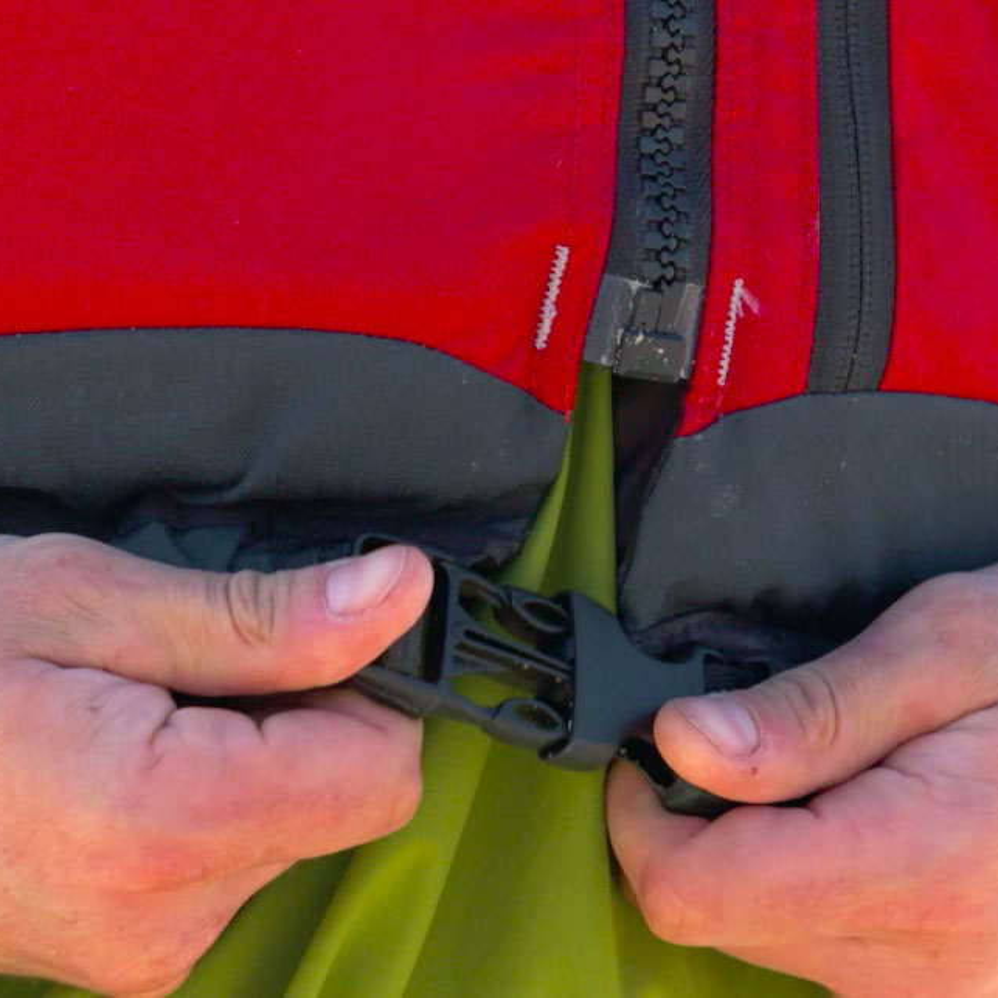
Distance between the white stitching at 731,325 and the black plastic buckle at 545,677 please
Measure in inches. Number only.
2.5

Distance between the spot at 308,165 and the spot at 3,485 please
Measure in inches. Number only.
2.7

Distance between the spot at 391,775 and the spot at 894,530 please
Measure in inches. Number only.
3.9

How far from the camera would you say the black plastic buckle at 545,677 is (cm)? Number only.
33.0

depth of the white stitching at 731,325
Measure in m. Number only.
0.341

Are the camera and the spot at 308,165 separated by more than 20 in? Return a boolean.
false

